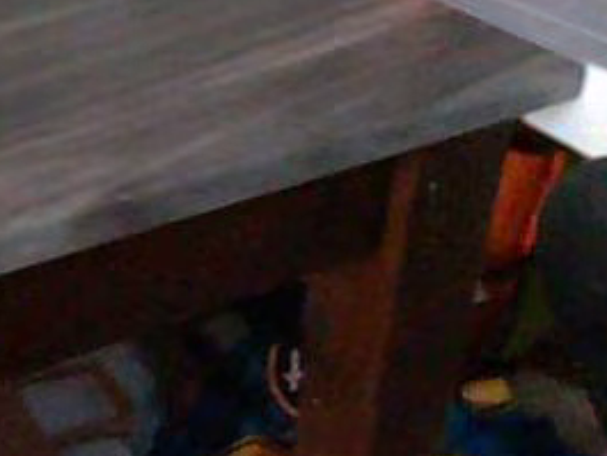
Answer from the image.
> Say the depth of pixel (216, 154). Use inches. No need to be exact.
~13 inches
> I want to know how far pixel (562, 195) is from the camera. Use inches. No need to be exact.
~4 inches
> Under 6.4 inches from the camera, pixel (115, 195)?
no
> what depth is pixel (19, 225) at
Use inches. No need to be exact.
~11 inches
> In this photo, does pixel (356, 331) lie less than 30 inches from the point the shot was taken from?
yes
